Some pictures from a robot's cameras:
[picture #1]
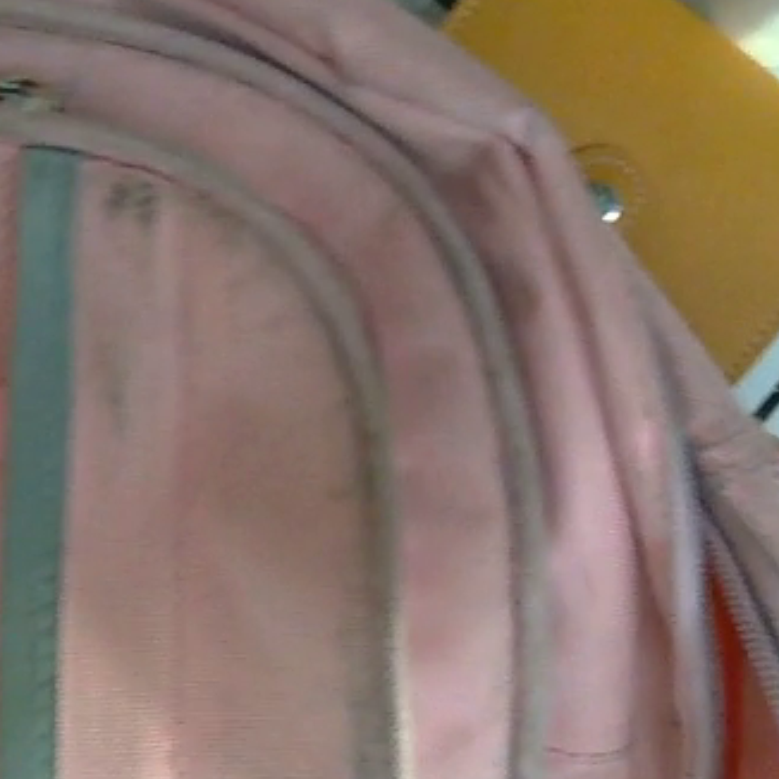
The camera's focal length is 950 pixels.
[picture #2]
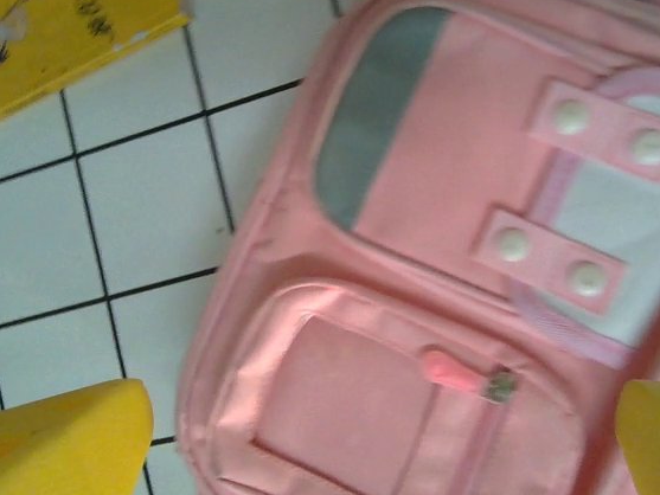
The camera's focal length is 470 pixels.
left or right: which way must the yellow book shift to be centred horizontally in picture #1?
left
